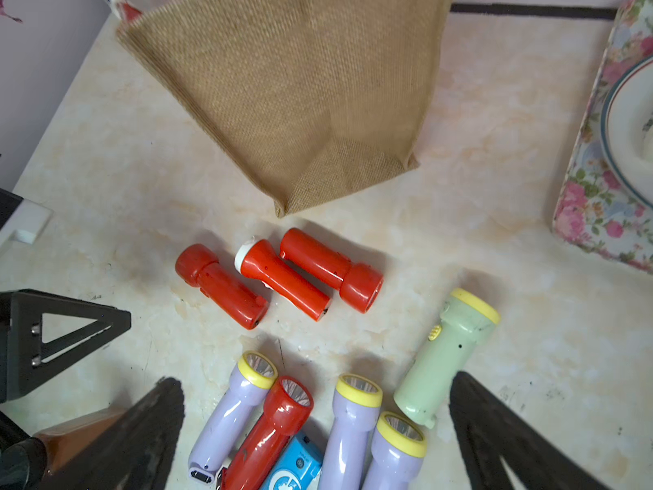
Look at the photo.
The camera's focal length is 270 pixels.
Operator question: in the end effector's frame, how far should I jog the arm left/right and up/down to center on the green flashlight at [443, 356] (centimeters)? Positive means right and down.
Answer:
[+11.7, +12.1]
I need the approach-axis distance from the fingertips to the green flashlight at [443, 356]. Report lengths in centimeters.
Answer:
12.0
